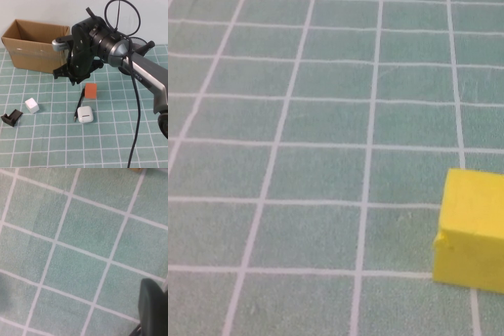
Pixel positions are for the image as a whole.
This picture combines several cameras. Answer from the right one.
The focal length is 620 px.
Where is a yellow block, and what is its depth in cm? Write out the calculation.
Location: (481, 226)
Endpoints: (473, 288), (492, 173)
Apparent size = √((492 - 473)² + (288 - 173)²) = 117 px
Physical size ≈ 4.8 cm
Depth = focal length · physical size / apparent size = 620 · 4.8 / 117 = 25.4 cm
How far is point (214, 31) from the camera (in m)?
0.406
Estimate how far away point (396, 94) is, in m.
0.361
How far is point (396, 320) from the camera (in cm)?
24.7
